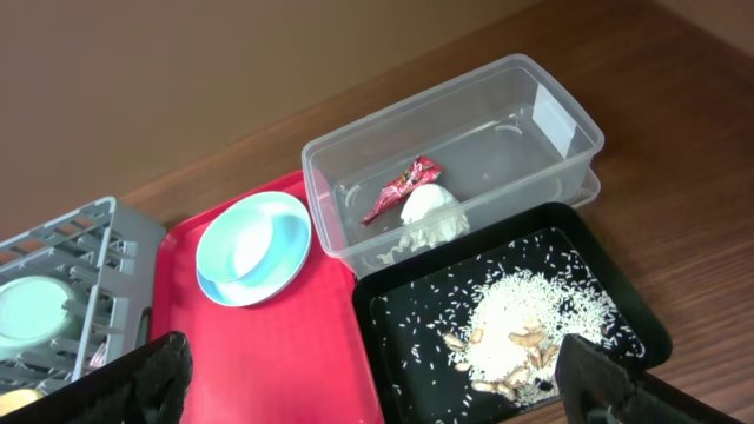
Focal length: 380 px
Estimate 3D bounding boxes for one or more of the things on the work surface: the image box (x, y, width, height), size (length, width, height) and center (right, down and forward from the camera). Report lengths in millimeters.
- clear plastic bin: [303, 54, 301, 224]; [320, 198, 99]; [84, -46, 481] mm

